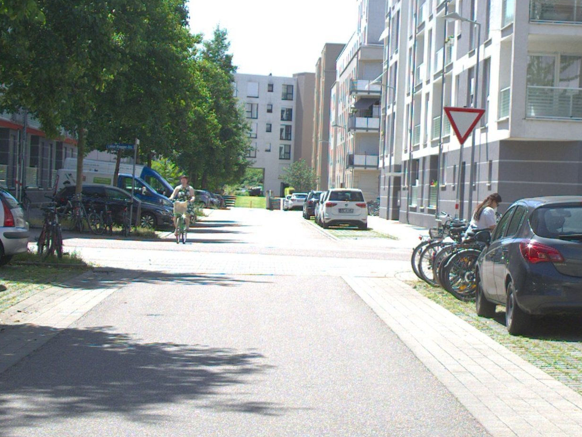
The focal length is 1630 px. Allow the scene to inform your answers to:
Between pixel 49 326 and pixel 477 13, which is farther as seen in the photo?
pixel 477 13

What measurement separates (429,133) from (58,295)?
188ft

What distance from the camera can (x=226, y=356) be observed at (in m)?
14.4

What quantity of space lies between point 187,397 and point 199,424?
4.03 feet

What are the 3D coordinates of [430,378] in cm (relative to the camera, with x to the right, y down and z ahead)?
(111, 127, 1299)

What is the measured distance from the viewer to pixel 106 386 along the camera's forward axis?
12.1 metres

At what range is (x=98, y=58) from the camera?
2952 centimetres

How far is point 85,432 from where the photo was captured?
32.2 ft

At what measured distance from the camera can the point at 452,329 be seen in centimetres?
1751

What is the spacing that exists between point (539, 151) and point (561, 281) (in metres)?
32.3

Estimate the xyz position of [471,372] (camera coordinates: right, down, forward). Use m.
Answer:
(1.49, 1.26, 13.41)

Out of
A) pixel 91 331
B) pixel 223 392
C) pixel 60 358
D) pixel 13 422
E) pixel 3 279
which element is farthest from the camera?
pixel 3 279

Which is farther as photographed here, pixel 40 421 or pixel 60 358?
pixel 60 358

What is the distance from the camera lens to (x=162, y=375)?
42.5 feet

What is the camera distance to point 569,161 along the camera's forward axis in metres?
48.0

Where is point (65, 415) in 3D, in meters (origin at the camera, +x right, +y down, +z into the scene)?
(-1.47, 1.28, 10.63)

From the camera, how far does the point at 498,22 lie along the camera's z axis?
5403 centimetres

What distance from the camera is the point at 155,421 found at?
10395mm

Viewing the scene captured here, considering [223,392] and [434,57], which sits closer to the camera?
[223,392]

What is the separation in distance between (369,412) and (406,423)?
60cm

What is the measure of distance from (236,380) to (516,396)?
7.11ft

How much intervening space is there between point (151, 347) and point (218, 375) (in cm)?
224

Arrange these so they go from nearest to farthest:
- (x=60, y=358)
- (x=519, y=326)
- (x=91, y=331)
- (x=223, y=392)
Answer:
(x=223, y=392) < (x=60, y=358) < (x=91, y=331) < (x=519, y=326)
